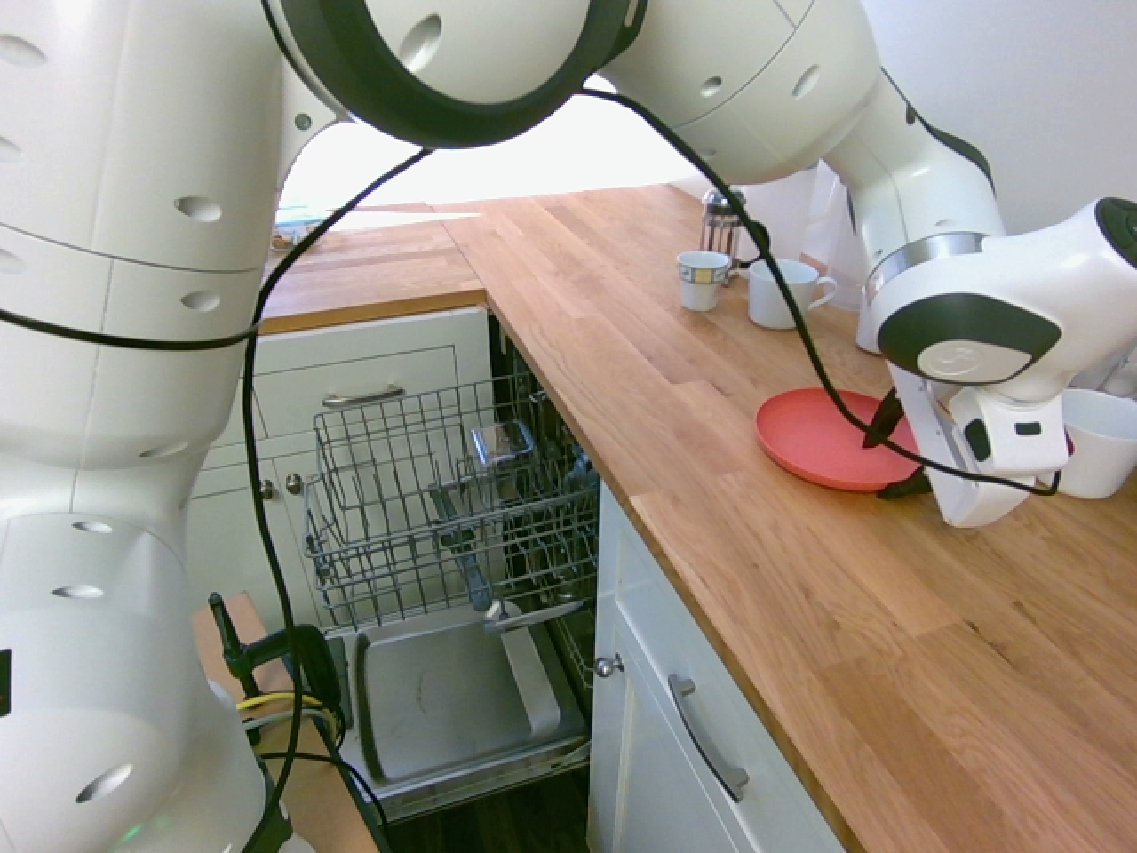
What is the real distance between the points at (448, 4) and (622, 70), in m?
0.139
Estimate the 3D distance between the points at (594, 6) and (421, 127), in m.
0.064
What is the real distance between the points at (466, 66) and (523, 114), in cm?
2.5
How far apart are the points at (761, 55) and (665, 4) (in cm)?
4.8
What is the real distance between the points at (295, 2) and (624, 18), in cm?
10.3
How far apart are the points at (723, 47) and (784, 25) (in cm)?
2.6
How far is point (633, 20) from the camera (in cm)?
24.5
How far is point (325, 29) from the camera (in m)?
0.195
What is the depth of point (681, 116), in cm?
32.0
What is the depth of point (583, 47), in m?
0.215
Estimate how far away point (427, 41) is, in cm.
19.3
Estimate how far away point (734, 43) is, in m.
0.285
